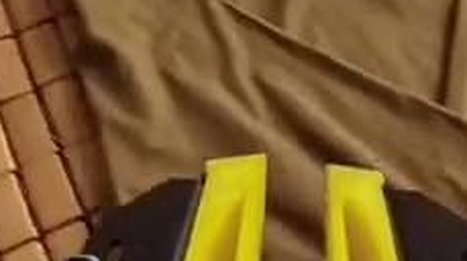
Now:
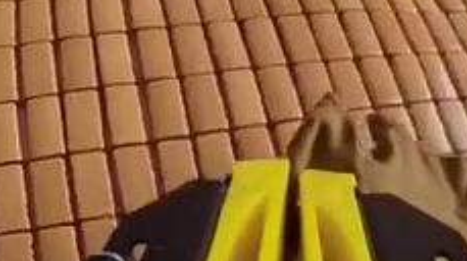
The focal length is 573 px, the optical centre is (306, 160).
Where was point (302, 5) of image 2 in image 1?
out of view
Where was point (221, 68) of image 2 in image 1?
out of view
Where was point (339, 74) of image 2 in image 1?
out of view
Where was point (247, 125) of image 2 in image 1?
out of view
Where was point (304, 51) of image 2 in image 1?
out of view
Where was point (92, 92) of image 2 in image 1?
out of view
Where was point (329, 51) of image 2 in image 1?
out of view
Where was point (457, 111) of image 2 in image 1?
out of view
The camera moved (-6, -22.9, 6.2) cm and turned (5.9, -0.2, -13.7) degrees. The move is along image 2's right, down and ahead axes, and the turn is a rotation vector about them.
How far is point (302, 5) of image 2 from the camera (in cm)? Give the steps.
In image 1: out of view, so can't triangulate
Estimated depth ~ 42.0 cm
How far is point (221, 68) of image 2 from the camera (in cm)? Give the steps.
In image 1: out of view, so can't triangulate
Estimated depth ~ 37.6 cm
